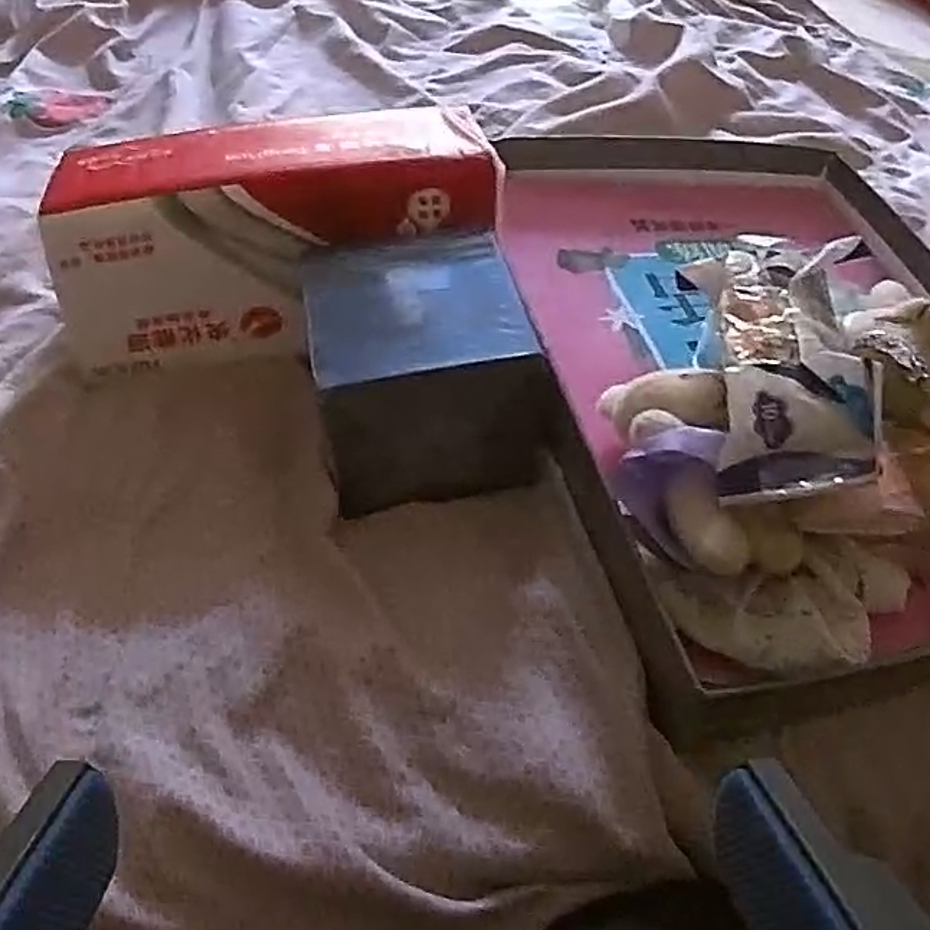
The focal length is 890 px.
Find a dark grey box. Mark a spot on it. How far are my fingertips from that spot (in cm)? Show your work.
Where the fingertips would meet: pixel (422, 762), depth ≈ 13.1 cm
Dark grey box: pixel (428, 360), depth ≈ 28.0 cm
Ahead = object depth - fingertip depth = 28.0 - 13.1 = 14.9 cm
Right of the fingertips ≈ 0.2 cm
Down from the fingertips ≈ -9.0 cm
Total distance = √(ahead² + right² + down²) = √(14.9² + 0.2² + (-9.0)²) = 17.4 cm
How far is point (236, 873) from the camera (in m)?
0.231
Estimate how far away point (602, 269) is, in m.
0.393
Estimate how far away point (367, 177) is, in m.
0.313
